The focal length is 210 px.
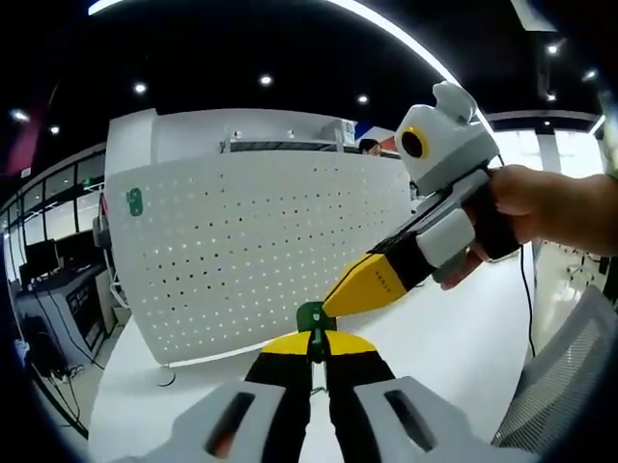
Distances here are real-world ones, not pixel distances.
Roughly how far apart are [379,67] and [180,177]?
330.7cm

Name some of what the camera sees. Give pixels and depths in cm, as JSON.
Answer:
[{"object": "white table", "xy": [454, 338], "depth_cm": 29.0}, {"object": "white perforated mounting plate", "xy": [261, 247], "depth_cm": 34.9}]

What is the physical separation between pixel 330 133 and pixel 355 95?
98.2cm

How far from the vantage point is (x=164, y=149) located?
196.8 centimetres

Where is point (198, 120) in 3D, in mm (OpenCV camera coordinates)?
(-1608, -1607, 2158)

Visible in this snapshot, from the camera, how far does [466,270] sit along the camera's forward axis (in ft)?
0.471

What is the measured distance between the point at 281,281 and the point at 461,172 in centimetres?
33.7

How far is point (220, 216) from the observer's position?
0.308 m

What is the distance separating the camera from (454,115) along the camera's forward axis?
10.3 cm

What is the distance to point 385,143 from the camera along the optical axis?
4.015 metres

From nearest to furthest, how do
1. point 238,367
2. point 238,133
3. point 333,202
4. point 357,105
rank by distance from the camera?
point 238,367 < point 333,202 < point 238,133 < point 357,105

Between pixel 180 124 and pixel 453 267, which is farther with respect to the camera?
pixel 180 124

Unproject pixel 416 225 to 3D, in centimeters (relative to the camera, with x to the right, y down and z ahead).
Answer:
(6.1, -0.6, 11.2)

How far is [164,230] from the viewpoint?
261mm

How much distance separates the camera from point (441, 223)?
0.091 m

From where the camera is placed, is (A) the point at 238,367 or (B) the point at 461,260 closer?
(B) the point at 461,260

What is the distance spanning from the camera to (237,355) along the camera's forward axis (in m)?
0.332

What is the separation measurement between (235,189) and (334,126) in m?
2.936
